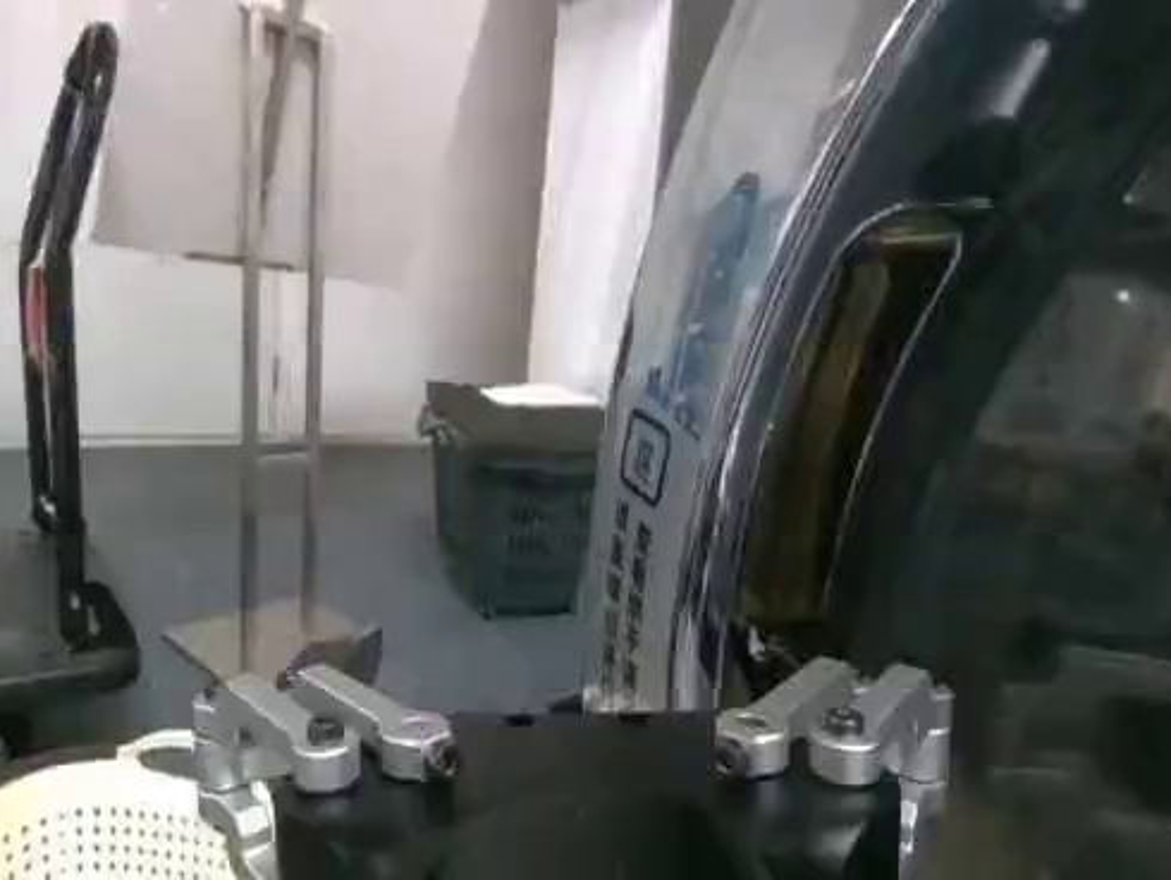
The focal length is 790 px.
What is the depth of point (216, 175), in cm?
122.1
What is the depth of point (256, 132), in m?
1.220
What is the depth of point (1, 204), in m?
2.481
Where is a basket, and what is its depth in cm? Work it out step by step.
Position in the image: (512, 457)
Edges: (487, 615), (513, 407)
Size in pixels = sqrt((513 - 487)^2 + (615 - 407)^2) = 210 px
Actual size: about 40.9 cm
Distance = focal length * actual size / size in pixels = 790 * 40.9 / 210 = 153.9 cm
